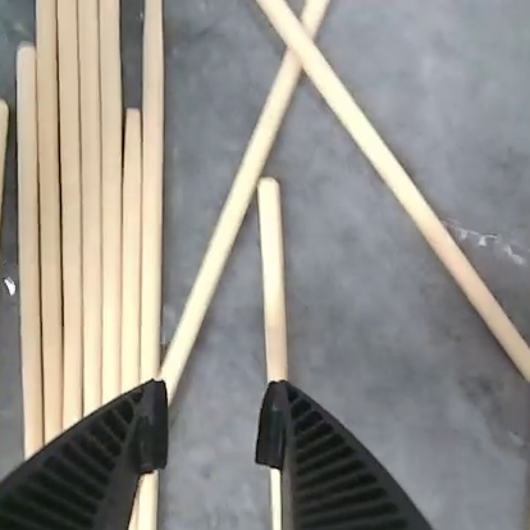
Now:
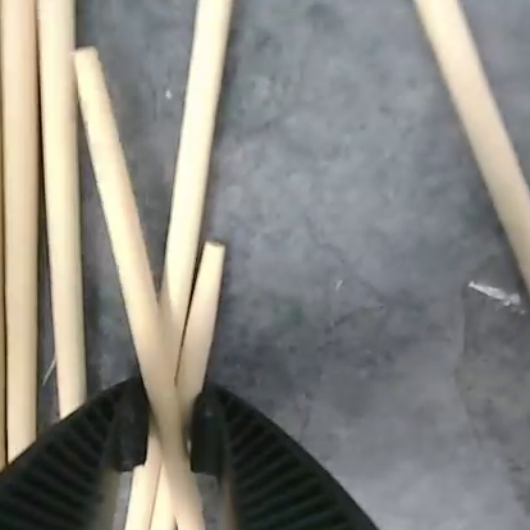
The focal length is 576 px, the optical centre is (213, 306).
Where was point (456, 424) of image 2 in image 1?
[380, 245]
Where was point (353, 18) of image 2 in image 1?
out of view
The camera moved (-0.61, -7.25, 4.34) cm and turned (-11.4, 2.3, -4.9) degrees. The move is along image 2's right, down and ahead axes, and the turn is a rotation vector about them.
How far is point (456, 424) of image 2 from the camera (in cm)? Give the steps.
Match in image 1: (380, 245)
Lens distortion: small
Corrected for the turn = (380, 245) rotated by (11.4, -2.3, 4.9) degrees = (371, 141)
Disparity in y = 141 - 424 = -283 px
Pixels from centre = 141 - 306 = -165 px
Depth = (focal length · move down - pixels from centre · move ahead) / disparity = (576 · (-7.25) - (-165) · 4.34) / (-283) = (-4176 - (-716.1)) / (-283) = -3459.9 / (-283) = 12.2 cm
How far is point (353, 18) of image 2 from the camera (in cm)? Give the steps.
Match in image 1: out of view, so can't triangulate
Depth by eye ≈ 9.7 cm
